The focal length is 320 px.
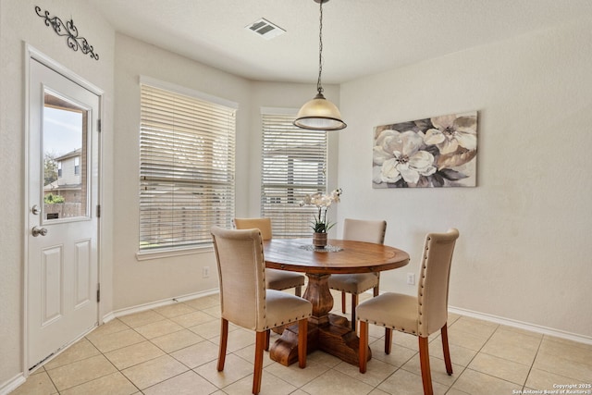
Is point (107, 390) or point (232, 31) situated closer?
point (107, 390)

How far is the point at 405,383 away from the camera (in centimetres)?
203

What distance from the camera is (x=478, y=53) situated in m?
3.18

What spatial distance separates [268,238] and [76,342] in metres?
1.77

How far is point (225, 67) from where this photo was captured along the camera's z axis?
382 centimetres

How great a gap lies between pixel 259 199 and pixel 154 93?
5.65 feet

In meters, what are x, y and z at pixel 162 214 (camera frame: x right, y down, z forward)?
(-1.42, 0.18, 3.41)

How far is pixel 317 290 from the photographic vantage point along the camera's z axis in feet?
8.16

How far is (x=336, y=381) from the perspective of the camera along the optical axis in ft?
6.68

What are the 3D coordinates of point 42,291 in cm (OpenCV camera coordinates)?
(-171, 64, 218)

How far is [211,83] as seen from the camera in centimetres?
380

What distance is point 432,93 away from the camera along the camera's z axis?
3492mm

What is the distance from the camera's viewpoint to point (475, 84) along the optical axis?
3199mm

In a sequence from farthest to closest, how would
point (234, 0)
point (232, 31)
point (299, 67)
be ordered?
point (299, 67)
point (232, 31)
point (234, 0)

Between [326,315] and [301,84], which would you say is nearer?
[326,315]

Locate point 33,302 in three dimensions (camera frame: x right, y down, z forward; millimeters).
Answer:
(-1704, 685, 2094)

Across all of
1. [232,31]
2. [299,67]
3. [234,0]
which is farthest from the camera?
[299,67]

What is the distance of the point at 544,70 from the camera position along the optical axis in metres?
2.83

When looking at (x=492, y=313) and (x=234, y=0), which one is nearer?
(x=234, y=0)

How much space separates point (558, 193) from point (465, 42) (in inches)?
63.8

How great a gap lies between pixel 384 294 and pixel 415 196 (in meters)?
1.65

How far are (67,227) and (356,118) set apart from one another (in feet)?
10.7

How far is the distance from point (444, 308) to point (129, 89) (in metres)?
3.28
